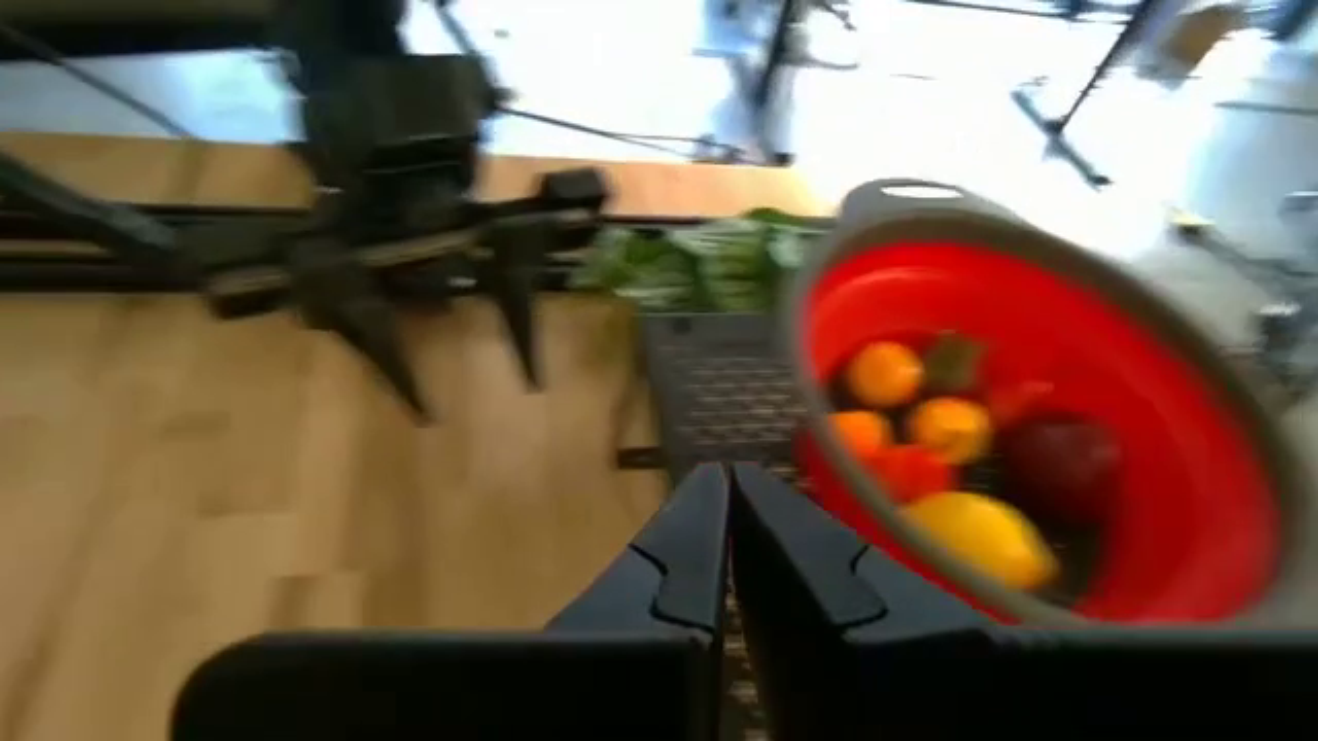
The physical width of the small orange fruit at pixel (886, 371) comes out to 0.03 m.
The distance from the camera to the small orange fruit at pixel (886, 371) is 0.31 m.
